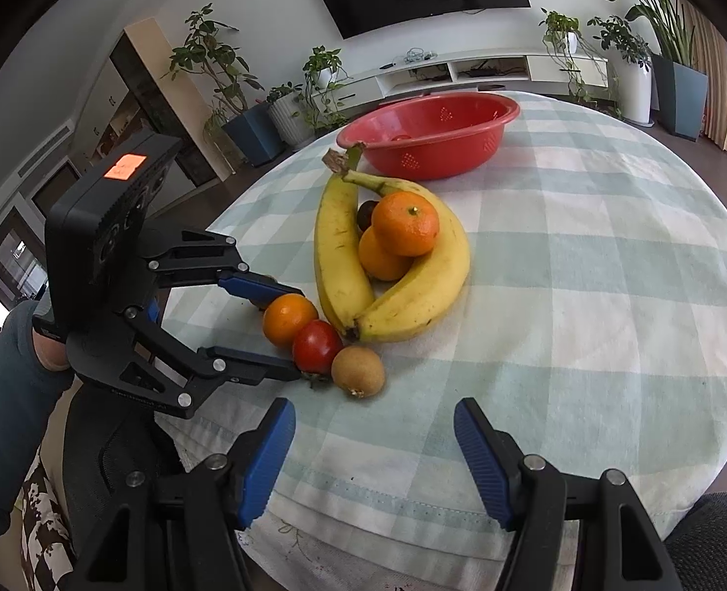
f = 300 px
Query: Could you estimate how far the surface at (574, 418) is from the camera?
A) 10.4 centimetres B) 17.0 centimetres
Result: A) 10.4 centimetres
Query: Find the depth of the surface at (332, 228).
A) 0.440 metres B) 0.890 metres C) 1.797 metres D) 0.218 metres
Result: D) 0.218 metres
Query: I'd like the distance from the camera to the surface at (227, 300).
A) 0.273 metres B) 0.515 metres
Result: A) 0.273 metres
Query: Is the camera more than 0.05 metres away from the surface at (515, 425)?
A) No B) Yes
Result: B) Yes
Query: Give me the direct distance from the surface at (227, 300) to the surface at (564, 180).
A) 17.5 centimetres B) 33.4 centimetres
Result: B) 33.4 centimetres
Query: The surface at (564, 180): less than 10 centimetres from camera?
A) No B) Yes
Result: A) No
